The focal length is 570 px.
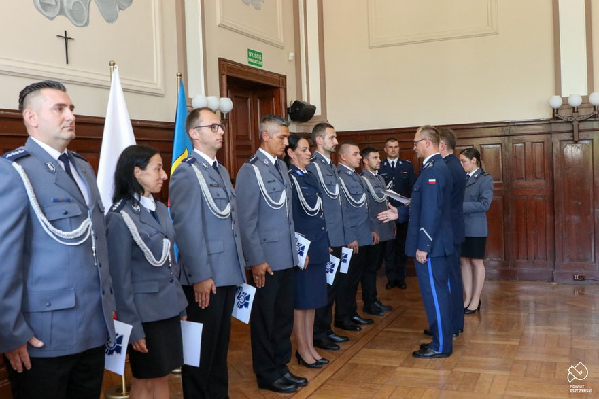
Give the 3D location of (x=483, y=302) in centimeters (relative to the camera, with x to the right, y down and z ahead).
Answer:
(177, 98, 551)

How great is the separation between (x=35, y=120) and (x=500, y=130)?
5.75 meters

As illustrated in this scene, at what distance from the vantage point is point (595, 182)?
6.30 meters

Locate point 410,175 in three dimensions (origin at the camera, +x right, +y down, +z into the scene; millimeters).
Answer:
(1243, -275, 6445)

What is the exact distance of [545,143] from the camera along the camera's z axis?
6.46m

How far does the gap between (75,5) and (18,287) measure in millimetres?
2787

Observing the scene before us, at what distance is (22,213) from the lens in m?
1.75

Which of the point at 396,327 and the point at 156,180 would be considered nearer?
the point at 156,180

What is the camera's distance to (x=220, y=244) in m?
2.75

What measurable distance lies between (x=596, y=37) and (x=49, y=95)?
614cm

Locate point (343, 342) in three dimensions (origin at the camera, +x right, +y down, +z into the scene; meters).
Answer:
(0.33, 1.06, 4.25)

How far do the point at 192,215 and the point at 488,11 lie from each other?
5.32 metres

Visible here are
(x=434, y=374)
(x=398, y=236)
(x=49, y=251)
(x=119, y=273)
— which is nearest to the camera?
(x=49, y=251)

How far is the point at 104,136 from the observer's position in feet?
11.8

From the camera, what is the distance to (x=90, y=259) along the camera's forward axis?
191 cm

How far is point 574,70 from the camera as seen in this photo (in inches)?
248

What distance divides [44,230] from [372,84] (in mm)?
5876

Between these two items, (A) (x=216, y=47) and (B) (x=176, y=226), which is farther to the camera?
(A) (x=216, y=47)

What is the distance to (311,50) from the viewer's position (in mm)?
7184

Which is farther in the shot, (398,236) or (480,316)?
(398,236)

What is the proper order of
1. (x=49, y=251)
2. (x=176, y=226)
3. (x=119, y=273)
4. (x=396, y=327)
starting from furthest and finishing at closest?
1. (x=396, y=327)
2. (x=176, y=226)
3. (x=119, y=273)
4. (x=49, y=251)

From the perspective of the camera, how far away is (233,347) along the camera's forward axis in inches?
169

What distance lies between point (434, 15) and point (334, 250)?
12.9 ft
